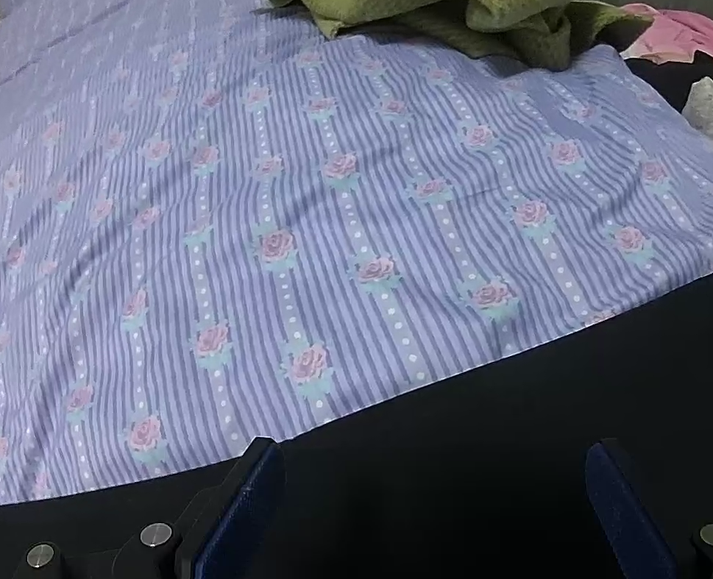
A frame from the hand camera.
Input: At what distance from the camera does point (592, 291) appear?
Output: I'd say 8.8 in.
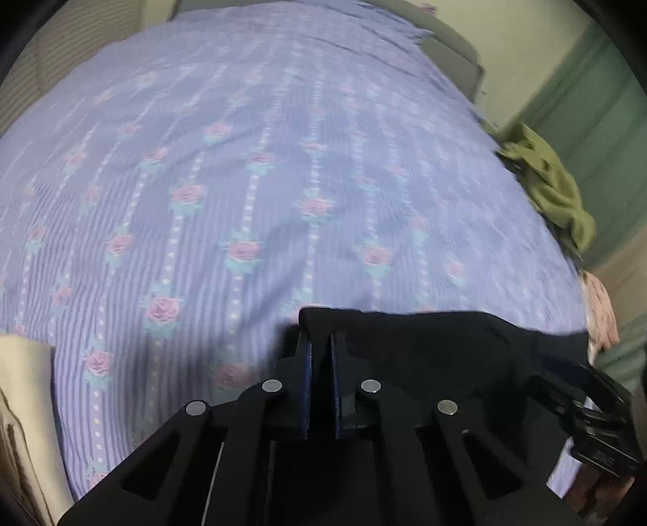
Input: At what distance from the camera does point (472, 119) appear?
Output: I'd say 29.9 in.
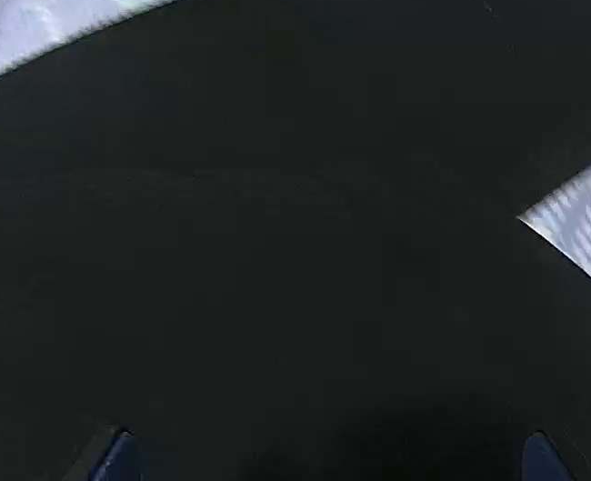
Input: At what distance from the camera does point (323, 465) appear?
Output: I'd say 8.4 in.
